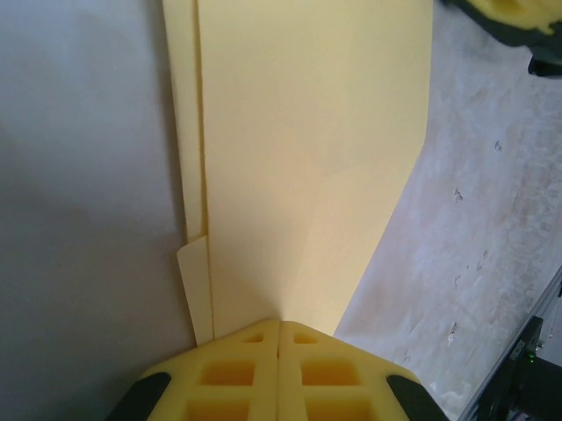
<question>What's the depth of point (338, 179) in this frame?</question>
<answer>9.9 cm</answer>
<question>the depth at point (206, 117)?</question>
<answer>6.5 cm</answer>
<question>Point (522, 246) or point (494, 91), farther from camera?</question>
<answer>Point (522, 246)</answer>
<question>is point (165, 306) closer than 10 cm to the camera</question>
<answer>Yes</answer>
<question>For my depth test, please say which of point (393, 192) and point (559, 259) is the farther object.</question>
<answer>Point (559, 259)</answer>
